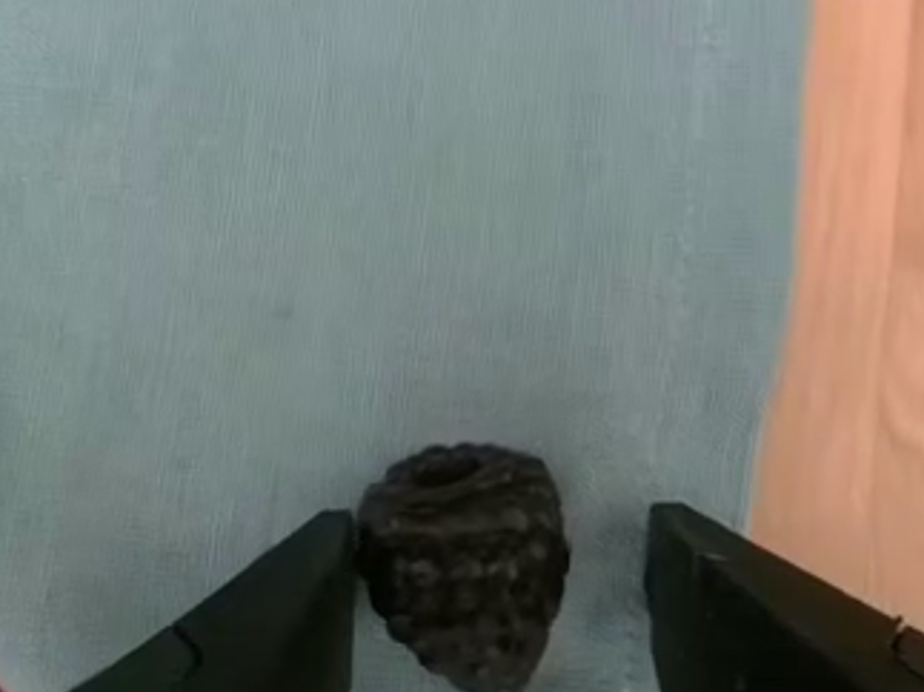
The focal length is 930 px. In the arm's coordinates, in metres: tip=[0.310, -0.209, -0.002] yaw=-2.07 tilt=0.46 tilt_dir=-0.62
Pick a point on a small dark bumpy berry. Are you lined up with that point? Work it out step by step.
Small dark bumpy berry: at (464, 553)
Where the gripper would land: (480, 552)
Error right in the picture ≈ -0.004 m
Error up in the picture ≈ 0.001 m
Picture right, in the arm's axes = (cos(yaw), sin(yaw)) = (cos(-2.07), sin(-2.07)) = (-0.479, -0.878)
Picture up, in the arm's axes = (-sin(yaw), cos(yaw)) = (0.878, -0.479)
Move = error right × picture right + error up × picture up = -0.004 × (-0.479, -0.878) + 0.001 × (0.878, -0.479) = (0.003, 0.003) m
Target = tip + move = (0.310, -0.209) + (0.003, 0.003) = (0.313, -0.206) m
Length of the move = √(0.003² + 0.003²) = 0.004 m
Lined up (within 0.02 m)? 0.004 < 0.02, so yes
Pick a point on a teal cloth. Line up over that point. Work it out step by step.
Teal cloth: at (167, 184)
Where the gripper would land: (480, 552)
Error right in the picture ≈ -0.037 m
Error up in the picture ≈ 0.043 m
Picture right, in the arm's axes = (cos(yaw), sin(yaw)) = (cos(-2.07), sin(-2.07)) = (-0.479, -0.878)
Picture up, in the arm's axes = (-sin(yaw), cos(yaw)) = (0.878, -0.479)
Move = error right × picture right + error up × picture up = -0.037 × (-0.479, -0.878) + 0.043 × (0.878, -0.479) = (0.055, 0.012) m
Target = tip + move = (0.310, -0.209) + (0.055, 0.012) = (0.365, -0.197) m
Length of the move = √(0.055² + 0.012²) = 0.056 m
Lined up to begin with (within 0.02 m)? 0.056 ≥ 0.02, so no
